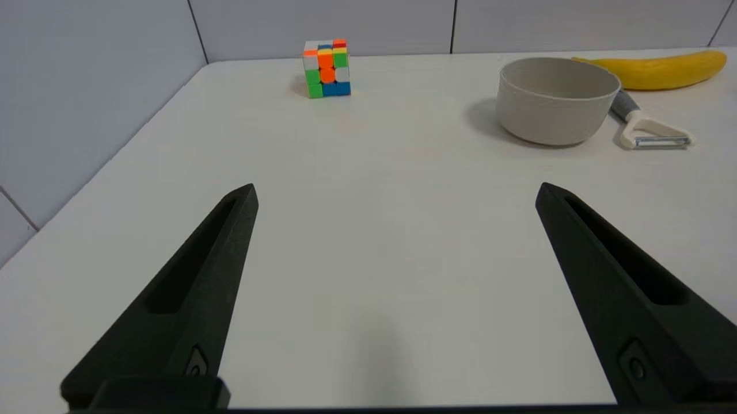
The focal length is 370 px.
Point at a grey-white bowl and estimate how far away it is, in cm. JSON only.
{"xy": [559, 121], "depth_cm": 35.3}
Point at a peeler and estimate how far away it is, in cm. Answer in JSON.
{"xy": [671, 138], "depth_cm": 37.0}
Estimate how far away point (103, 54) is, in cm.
38.2
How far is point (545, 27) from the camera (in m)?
0.577
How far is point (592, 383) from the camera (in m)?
0.201
